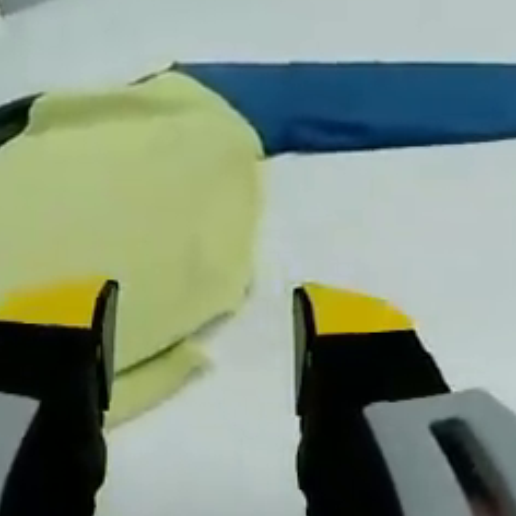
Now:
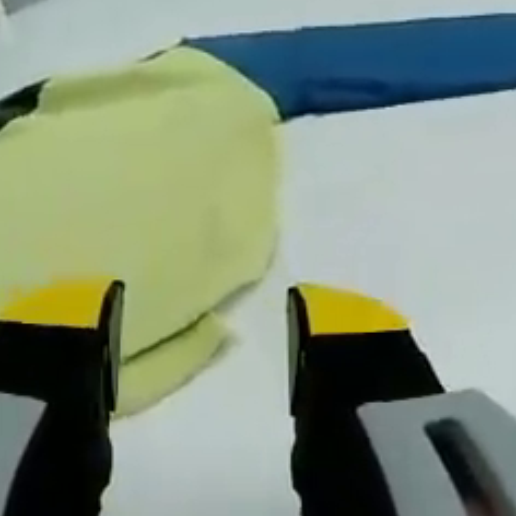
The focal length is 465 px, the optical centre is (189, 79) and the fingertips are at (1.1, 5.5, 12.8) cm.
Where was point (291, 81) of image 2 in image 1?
[277, 117]
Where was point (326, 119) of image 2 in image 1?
[309, 158]
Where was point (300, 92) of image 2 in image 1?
[285, 129]
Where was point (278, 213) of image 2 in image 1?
[258, 247]
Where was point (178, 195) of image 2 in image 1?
[162, 222]
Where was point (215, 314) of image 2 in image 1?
[191, 341]
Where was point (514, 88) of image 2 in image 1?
[495, 140]
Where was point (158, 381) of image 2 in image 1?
[134, 400]
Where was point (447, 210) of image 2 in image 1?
[418, 257]
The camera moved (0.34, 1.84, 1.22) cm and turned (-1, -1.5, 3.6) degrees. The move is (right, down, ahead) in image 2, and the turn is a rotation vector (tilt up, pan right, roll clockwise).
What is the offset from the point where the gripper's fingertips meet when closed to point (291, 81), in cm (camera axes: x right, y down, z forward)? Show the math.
Match in image 1: (277, 117)
Lens distortion: small
With the camera's turn undone = (277, 117) rotated by (1, 1.5, -3.6) degrees = (292, 103)
Disparity in y = 103 - 81 = 22 px
Pixels from centre = 103 - 79 = 24 px
Depth = (focal length * move down - pixels from centre * move ahead) / disparity = (465 * 1.84 - 24 * 1.22) / 22 = (855.6 - 29.28) / 22 = 826.32 / 22 = 37.6 cm
Right of the camera ≈ 8.4 cm
Down from the camera ≈ 0.2 cm
From the fingertips = (right, down, depth) - fingertips = (8.4, 0.2, 37.6) - (1.1, 5.5, 12.8) = (7.3, -5.3, 24.8) cm
If I closed now, would that point be between the fingertips? no
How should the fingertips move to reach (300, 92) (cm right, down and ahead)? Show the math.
Match in image 1: (285, 129)
Lens distortion: small
With the camera's turn undone = (285, 129) rotated by (1, 1.5, -3.6) degrees = (300, 115)
Disparity in y = 115 - 92 = 23 px
Pixels from centre = 115 - 79 = 36 px
Depth = (focal length * move down - pixels from centre * move ahead) / disparity = (465 * 1.84 - 36 * 1.22) / 23 = (855.6 - 43.92) / 23 = 811.68 / 23 = 35.3 cm
Right of the camera ≈ 8.6 cm
Down from the camera ≈ 1.1 cm
From the fingertips = (right, down, depth) - fingertips = (8.6, 1.1, 35.3) - (1.1, 5.5, 12.8) = (7.5, -4.4, 22.5) cm
If I closed now, would that point be between the fingertips? no
